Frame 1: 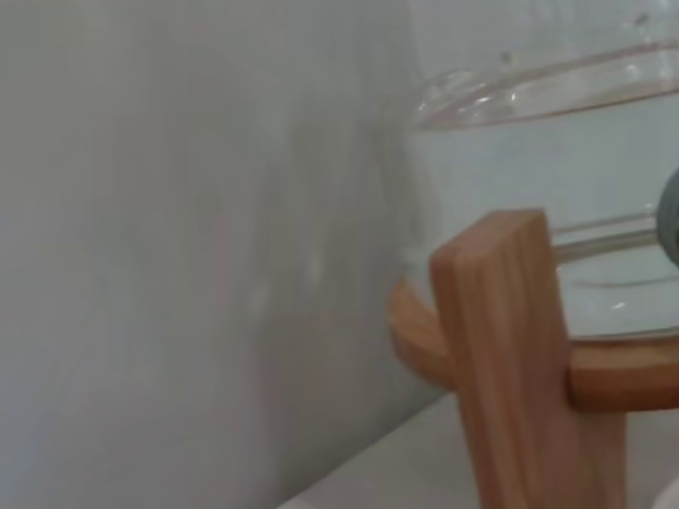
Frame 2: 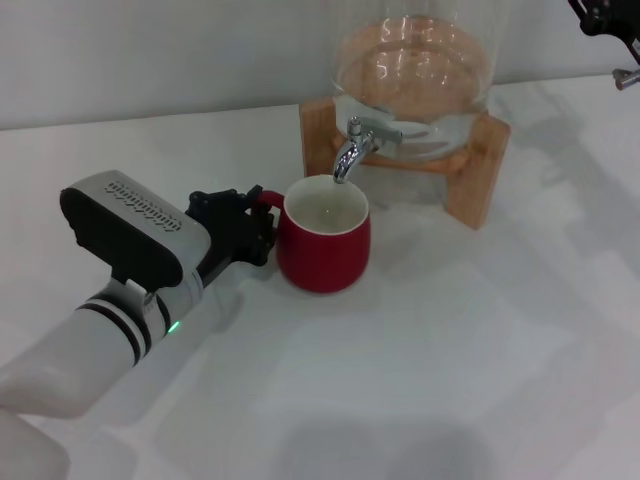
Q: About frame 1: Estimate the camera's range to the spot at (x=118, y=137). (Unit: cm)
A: 34 centimeters
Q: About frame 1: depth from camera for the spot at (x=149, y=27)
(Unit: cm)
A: 34 centimeters
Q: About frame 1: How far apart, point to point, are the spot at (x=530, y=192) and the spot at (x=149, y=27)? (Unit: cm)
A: 18 centimeters
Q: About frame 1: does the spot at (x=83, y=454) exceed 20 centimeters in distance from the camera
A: yep
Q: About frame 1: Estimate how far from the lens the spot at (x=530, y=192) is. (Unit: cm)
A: 23 centimeters
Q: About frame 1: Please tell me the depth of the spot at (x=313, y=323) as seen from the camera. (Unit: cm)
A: 41 centimeters
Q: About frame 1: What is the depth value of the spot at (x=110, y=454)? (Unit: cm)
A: 34 centimeters
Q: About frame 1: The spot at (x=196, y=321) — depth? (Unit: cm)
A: 37 centimeters
